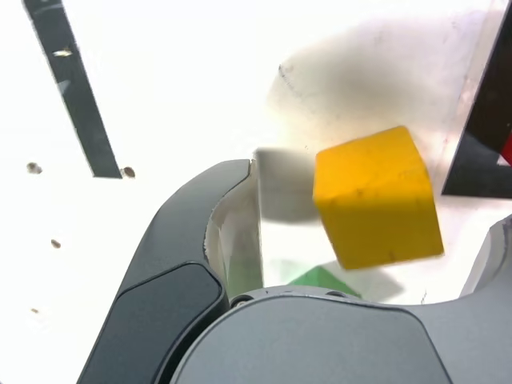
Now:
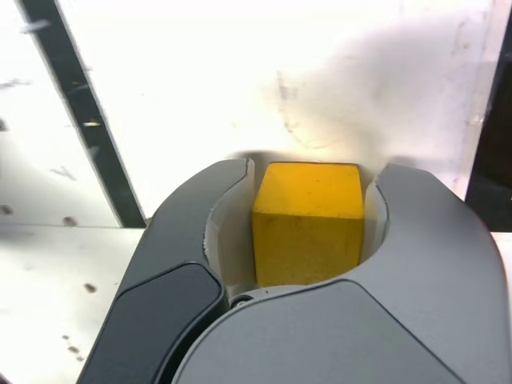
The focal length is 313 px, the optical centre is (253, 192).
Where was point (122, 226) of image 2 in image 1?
[93, 175]
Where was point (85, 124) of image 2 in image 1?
[55, 53]
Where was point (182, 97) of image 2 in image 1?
[167, 27]
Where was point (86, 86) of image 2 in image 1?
[58, 5]
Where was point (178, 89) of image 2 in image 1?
[163, 17]
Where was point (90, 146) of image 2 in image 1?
[59, 80]
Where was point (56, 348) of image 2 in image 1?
[15, 308]
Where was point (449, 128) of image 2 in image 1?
[447, 83]
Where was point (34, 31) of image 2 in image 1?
out of view
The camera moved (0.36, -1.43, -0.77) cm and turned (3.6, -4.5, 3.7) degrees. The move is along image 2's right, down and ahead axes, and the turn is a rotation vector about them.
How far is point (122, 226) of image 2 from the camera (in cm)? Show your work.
Match in image 1: (93, 175)
Lens distortion: small
Corrected for the turn = (93, 175) rotated by (-3.6, 4.5, -3.7) degrees = (123, 204)
Shift in y = 204 - 226 = -22 px
Pixels from centre = 204 - 192 = 12 px
Depth = (focal length * move down - pixels from centre * move ahead) / shift = (313 * (-1.43) - 12 * (-0.77)) / (-22) = (-447.59 - (-9.24)) / (-22) = -438.35 / (-22) = 19.9 cm
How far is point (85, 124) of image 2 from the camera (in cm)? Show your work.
Match in image 1: (55, 53)
Lens distortion: small
Corrected for the turn = (55, 53) rotated by (-3.6, 4.5, -3.7) degrees = (85, 93)
Shift in y = 93 - 124 = -31 px
Pixels from centre = 93 - 192 = -99 px
Depth = (focal length * move down - pixels from centre * move ahead) / shift = (313 * (-1.43) - (-99) * (-0.77)) / (-31) = (-447.59 - 76.23) / (-31) = -523.82 / (-31) = 16.9 cm
